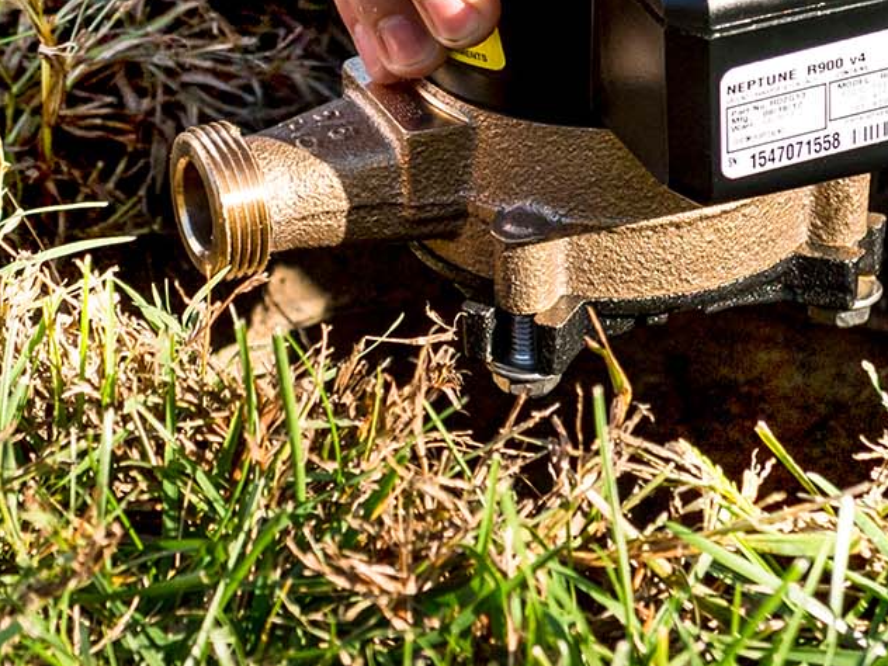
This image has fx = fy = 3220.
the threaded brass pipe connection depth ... 0.59 m
